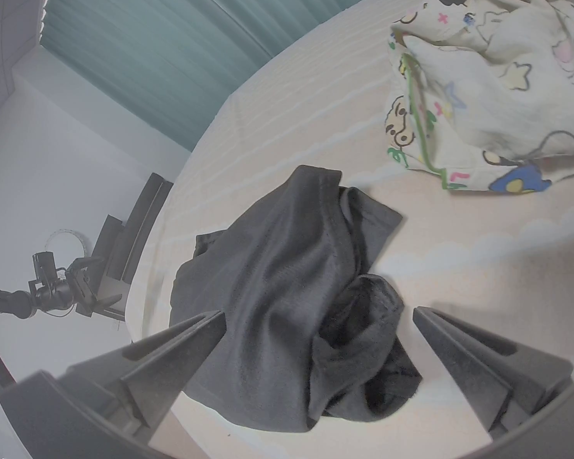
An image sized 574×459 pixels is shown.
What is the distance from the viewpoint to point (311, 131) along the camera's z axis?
9.92 inches

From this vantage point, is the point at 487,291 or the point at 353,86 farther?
the point at 353,86

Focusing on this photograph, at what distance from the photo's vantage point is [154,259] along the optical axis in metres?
0.576

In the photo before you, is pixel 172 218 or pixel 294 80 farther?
pixel 172 218

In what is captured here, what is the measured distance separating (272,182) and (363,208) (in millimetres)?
158

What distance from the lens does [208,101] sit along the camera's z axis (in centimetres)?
160.5

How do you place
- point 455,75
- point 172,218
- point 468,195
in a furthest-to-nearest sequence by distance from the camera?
point 172,218 > point 468,195 > point 455,75

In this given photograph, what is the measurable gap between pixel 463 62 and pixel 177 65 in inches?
80.50

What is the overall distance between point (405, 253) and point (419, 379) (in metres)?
0.076

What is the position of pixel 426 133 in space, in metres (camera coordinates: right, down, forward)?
(0.072, -0.050, 0.082)

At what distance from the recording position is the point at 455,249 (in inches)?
3.71

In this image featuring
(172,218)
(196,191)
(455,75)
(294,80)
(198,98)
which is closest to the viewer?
(455,75)

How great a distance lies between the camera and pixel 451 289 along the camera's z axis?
89 mm

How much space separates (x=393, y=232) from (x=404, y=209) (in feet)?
0.061

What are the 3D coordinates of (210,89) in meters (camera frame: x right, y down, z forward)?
(-0.708, -1.204, 1.483)

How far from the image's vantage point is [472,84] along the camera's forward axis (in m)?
0.057

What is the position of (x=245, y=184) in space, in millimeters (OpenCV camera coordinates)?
(-69, -73, 323)

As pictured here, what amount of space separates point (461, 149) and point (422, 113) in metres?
0.029

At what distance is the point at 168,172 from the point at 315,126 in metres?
2.426

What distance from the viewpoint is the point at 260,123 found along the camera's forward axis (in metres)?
0.413

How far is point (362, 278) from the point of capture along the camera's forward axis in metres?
0.115

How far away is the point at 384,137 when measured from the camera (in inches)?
6.38

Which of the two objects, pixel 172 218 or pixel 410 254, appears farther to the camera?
pixel 172 218
